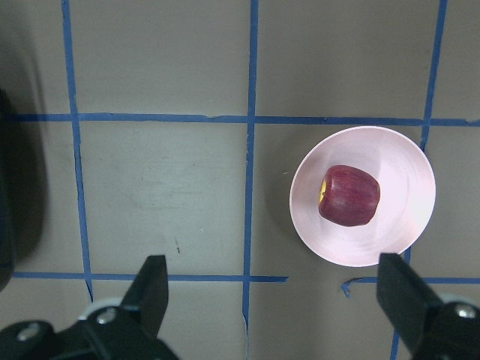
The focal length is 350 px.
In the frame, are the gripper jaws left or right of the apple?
left
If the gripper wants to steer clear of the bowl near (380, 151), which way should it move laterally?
left
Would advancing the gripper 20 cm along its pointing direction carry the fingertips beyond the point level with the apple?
no
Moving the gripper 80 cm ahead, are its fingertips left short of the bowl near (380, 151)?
no
